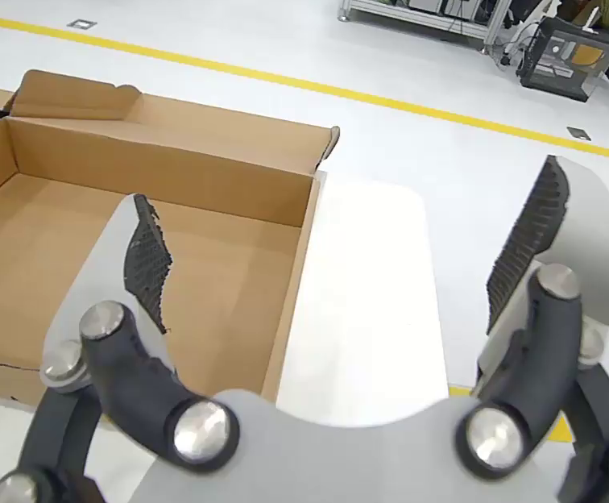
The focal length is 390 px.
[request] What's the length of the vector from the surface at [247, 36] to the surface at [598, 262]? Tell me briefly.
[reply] Approximately 264 cm.
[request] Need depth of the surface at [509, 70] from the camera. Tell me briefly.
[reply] Around 254 cm.
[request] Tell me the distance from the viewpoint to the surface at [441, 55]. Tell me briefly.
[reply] Roughly 252 cm.
